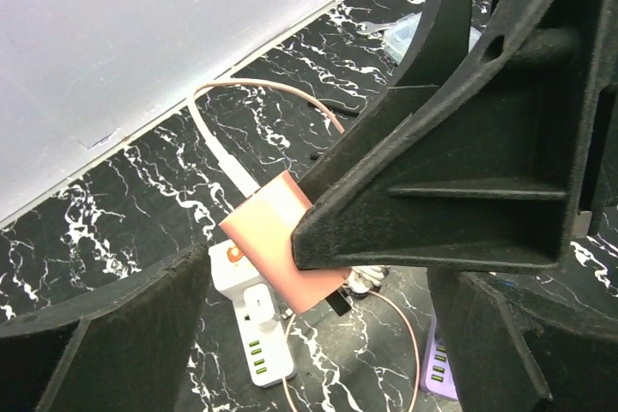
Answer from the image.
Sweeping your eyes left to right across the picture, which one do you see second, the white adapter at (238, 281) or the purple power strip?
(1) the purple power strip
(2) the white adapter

1

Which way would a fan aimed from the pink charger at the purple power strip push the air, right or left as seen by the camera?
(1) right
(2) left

1

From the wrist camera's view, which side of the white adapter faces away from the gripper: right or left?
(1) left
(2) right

1

